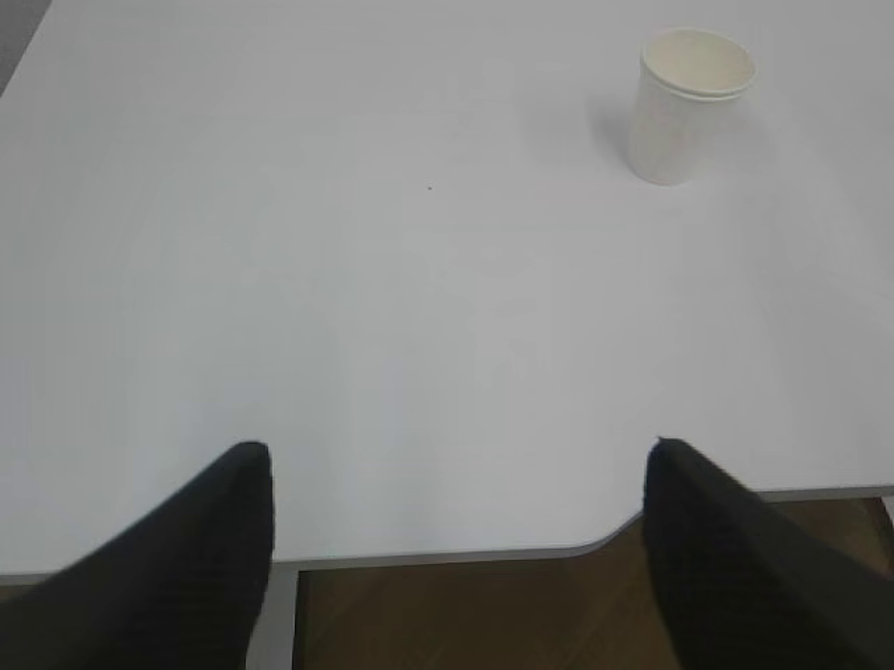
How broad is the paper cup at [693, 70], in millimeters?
62 mm.

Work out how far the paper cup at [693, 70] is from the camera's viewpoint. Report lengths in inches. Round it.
19 in.

